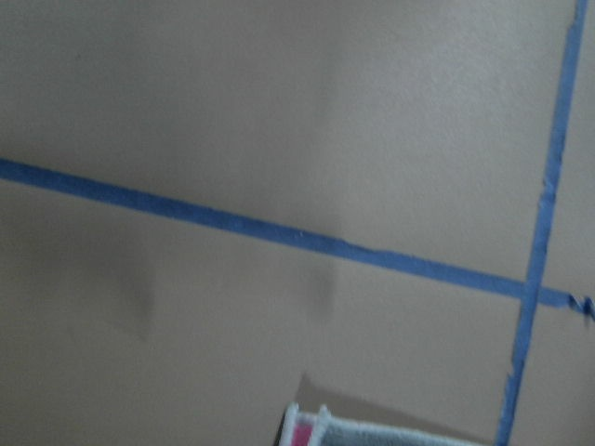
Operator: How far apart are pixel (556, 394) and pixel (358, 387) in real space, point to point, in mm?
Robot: 115 mm
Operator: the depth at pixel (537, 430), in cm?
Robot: 24.0 cm
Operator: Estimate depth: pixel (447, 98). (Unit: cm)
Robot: 24.4 cm
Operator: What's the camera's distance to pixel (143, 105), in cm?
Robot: 22.5 cm
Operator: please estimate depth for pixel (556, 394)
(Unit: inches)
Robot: 9.6 in
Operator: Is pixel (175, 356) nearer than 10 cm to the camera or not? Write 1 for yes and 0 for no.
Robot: 0
